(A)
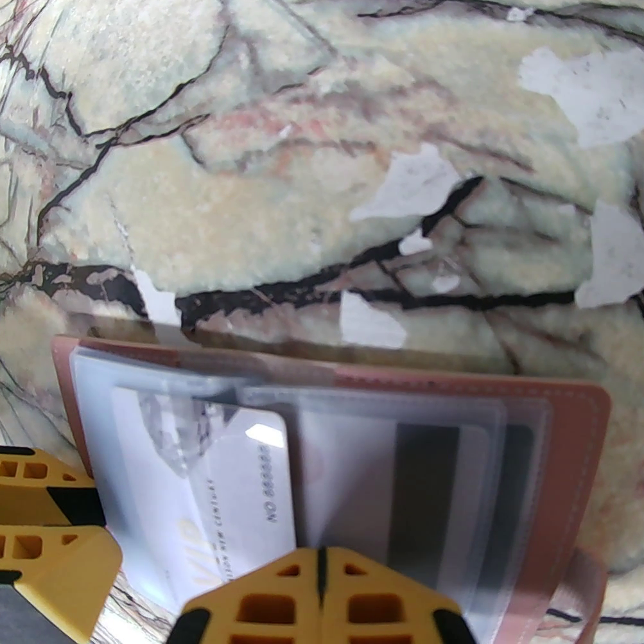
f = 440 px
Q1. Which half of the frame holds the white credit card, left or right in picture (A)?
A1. left

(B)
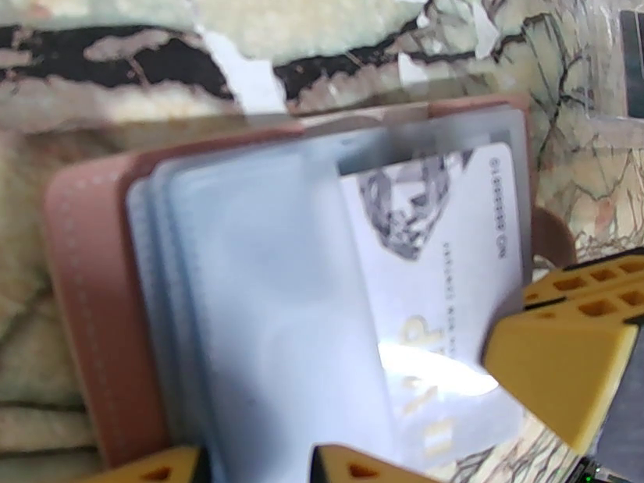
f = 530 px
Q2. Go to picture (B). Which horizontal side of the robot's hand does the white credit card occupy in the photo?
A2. right

